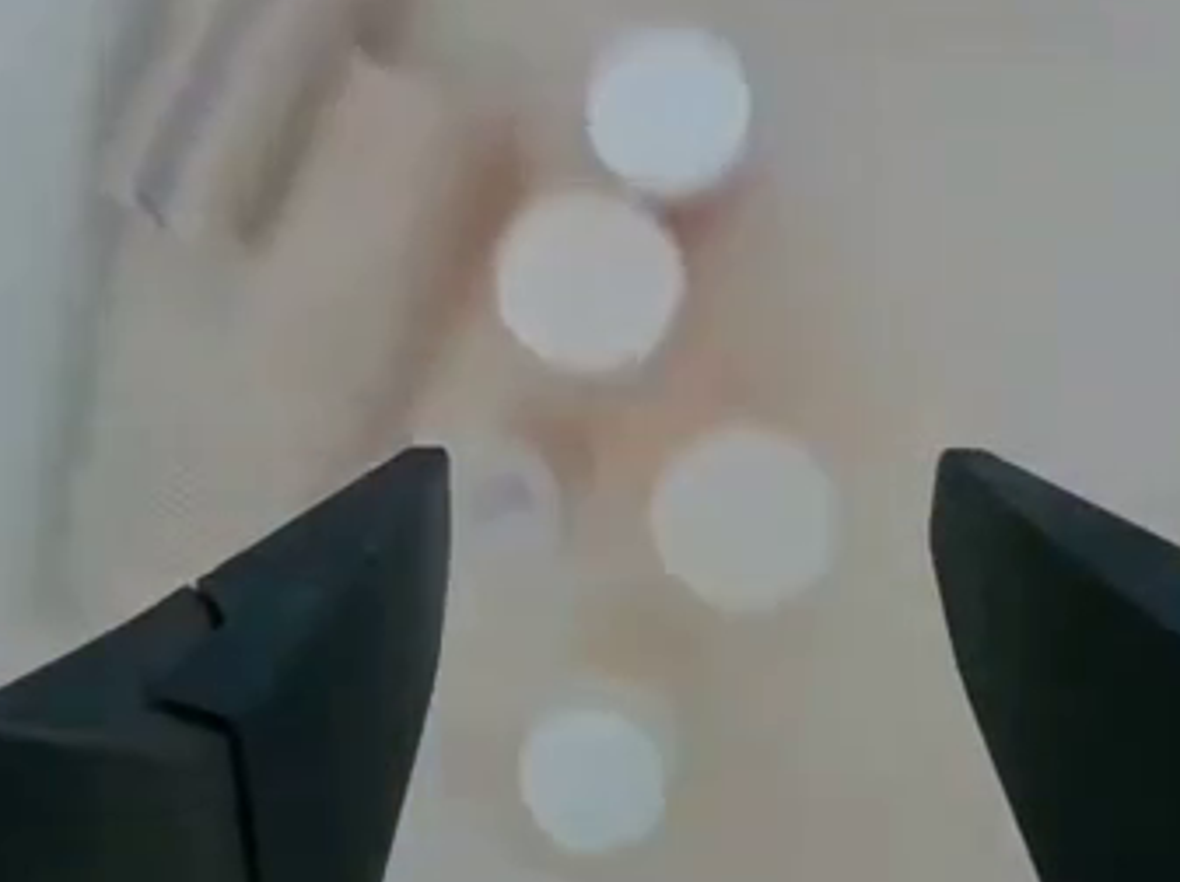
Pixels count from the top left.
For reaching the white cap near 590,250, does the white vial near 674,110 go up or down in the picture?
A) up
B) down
B
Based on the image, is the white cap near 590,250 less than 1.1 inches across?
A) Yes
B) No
B
